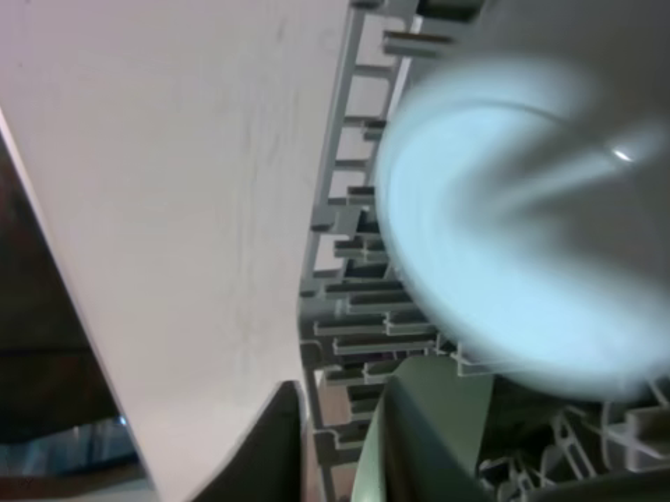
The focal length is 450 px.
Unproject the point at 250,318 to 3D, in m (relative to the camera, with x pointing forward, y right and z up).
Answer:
(0.665, -0.123, -0.099)

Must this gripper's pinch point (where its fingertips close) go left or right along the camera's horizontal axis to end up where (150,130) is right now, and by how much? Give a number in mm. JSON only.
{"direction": "left", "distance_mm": 171}

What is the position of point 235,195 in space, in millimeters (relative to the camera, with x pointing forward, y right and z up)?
(488, -107, 59)

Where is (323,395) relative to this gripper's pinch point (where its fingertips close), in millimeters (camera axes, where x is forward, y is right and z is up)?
(337, -12, -103)

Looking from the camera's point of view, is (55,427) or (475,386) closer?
(475,386)

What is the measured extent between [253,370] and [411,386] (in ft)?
2.012

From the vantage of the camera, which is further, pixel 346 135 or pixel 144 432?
pixel 144 432

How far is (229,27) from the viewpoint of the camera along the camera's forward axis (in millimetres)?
360

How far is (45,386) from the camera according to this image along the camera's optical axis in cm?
137.4

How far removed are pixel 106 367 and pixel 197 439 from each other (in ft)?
1.180

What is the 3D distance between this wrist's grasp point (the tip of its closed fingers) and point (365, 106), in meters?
0.275

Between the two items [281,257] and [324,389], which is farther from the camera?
[281,257]

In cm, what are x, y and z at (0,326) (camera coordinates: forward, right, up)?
(147.6, -108.7, -24.7)

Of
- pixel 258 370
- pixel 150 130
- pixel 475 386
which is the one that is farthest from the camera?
pixel 258 370

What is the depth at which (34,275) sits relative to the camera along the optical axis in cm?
133.0

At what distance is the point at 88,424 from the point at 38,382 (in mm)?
293

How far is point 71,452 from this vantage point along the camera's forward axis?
1.195 meters

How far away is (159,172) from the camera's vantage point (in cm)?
45.2

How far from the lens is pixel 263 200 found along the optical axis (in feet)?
1.631

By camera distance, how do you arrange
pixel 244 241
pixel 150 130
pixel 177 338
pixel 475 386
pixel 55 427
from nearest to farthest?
pixel 475 386
pixel 150 130
pixel 244 241
pixel 177 338
pixel 55 427

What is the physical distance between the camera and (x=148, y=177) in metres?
0.455

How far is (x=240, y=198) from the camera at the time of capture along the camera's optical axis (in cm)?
49.3

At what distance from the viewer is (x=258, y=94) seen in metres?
0.405

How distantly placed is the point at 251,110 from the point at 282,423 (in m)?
0.383

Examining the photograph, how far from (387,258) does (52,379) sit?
1388 mm

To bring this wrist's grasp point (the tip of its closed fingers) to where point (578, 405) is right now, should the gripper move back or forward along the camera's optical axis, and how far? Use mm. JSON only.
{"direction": "forward", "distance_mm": 115}

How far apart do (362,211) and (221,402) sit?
0.614m
